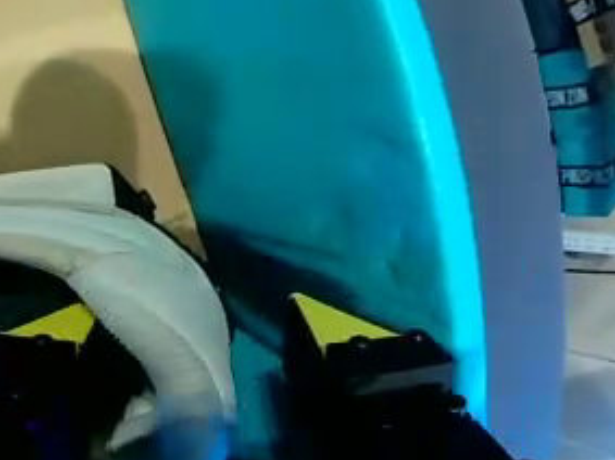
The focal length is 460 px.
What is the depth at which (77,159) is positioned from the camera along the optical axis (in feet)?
0.53

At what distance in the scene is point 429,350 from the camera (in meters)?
0.09

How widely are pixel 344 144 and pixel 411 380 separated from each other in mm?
49

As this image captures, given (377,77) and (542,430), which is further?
(542,430)

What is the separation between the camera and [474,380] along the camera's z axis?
94 mm

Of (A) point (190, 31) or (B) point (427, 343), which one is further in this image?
(A) point (190, 31)

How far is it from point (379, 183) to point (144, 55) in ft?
0.42

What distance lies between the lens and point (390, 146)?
0.267 ft

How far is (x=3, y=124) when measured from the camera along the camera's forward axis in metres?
0.14

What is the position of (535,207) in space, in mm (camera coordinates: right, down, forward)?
(194, -9, 355)

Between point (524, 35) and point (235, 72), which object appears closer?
point (235, 72)

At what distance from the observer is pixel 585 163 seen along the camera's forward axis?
42.32 inches

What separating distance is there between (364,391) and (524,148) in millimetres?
316

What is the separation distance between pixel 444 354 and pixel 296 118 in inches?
2.42

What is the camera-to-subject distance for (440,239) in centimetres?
8.1

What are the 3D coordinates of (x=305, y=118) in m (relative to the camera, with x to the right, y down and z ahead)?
(0.000, -0.024, 0.099)

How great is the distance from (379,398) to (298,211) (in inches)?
2.18

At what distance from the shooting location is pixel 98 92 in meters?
0.16

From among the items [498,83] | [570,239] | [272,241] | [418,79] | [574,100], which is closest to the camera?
[418,79]

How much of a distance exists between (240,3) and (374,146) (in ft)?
0.16

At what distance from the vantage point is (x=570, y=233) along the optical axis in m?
1.14

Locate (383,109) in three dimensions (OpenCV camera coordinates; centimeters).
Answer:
(1.4, -2.0, 7.8)

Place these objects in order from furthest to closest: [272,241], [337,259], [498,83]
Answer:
1. [498,83]
2. [272,241]
3. [337,259]
